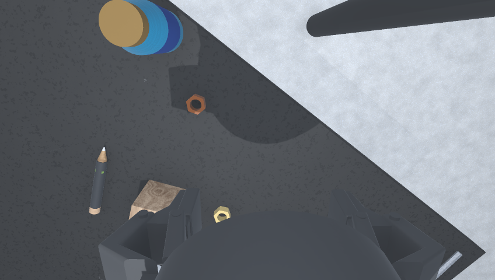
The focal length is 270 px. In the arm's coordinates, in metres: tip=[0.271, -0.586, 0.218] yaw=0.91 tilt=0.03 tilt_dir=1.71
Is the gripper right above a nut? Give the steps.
Nut: pixel (193, 109)
Going straight down, the gripper lands at: (252, 122)
Gap right in the image ≈ -0.067 m
Gap up in the image ≈ 0.016 m
Image right, in the arm's axes = (cos(yaw), sin(yaw)) = (cos(0.91), sin(0.91)) = (0.614, 0.790)
Image up, in the arm's axes = (-sin(yaw), cos(yaw)) = (-0.790, 0.614)
Move = gap right · image right + gap up · image up = -0.067 · (0.614, 0.790) + 0.016 · (-0.790, 0.614) = (-0.054, -0.043) m
Goal = tip + move = (0.271, -0.586) + (-0.054, -0.043) = (0.217, -0.629) m
Length of the move = √((-0.054)² + (-0.043)²) = 0.069 m
Lined up (within 0.02 m)? 0.069 ≥ 0.02, so no
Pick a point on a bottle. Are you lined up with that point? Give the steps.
Bottle: pixel (140, 27)
Going straight down, the gripper lands at: (252, 122)
Gap right in the image ≈ -0.083 m
Gap up in the image ≈ 0.097 m
Image right, in the arm's axes = (cos(yaw), sin(yaw)) = (cos(0.91), sin(0.91)) = (0.614, 0.790)
Image up, in the arm's axes = (-sin(yaw), cos(yaw)) = (-0.790, 0.614)
Move = gap right · image right + gap up · image up = -0.083 · (0.614, 0.790) + 0.097 · (-0.790, 0.614) = (-0.128, -0.006) m
Goal = tip + move = (0.271, -0.586) + (-0.128, -0.006) = (0.143, -0.592) m
Length of the move = √((-0.128)² + (-0.006)²) = 0.128 m
Lined up (within 0.02 m)? 0.128 ≥ 0.02, so no
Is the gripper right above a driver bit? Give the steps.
Driver bit: pixel (449, 263)
Going straight down, the gripper lands at: (252, 122)
Gap right in the image ≈ 0.285 m
Gap up in the image ≈ -0.207 m
Image right, in the arm's axes = (cos(yaw), sin(yaw)) = (cos(0.91), sin(0.91)) = (0.614, 0.790)
Image up, in the arm's axes = (-sin(yaw), cos(yaw)) = (-0.790, 0.614)
Move = gap right · image right + gap up · image up = 0.285 · (0.614, 0.790) + (-0.207) · (-0.790, 0.614) = (0.339, 0.098) m
Goal = tip + move = (0.271, -0.586) + (0.339, 0.098) = (0.610, -0.488) m
Length of the move = √(0.339² + 0.098²) = 0.353 m
Lined up (within 0.02 m)? 0.353 ≥ 0.02, so no
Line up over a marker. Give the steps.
Marker: pixel (98, 182)
Going straight down, the gripper lands at: (252, 122)
Gap right in the image ≈ -0.185 m
Gap up in the image ≈ -0.074 m
Image right, in the arm's axes = (cos(yaw), sin(yaw)) = (cos(0.91), sin(0.91)) = (0.614, 0.790)
Image up, in the arm's axes = (-sin(yaw), cos(yaw)) = (-0.790, 0.614)
Move = gap right · image right + gap up · image up = -0.185 · (0.614, 0.790) + (-0.074) · (-0.790, 0.614) = (-0.055, -0.192) m
Goal = tip + move = (0.271, -0.586) + (-0.055, -0.192) = (0.216, -0.778) m
Length of the move = √((-0.055)² + (-0.192)²) = 0.200 m
Lined up to begin with (within 0.02 m)? 0.200 ≥ 0.02, so no
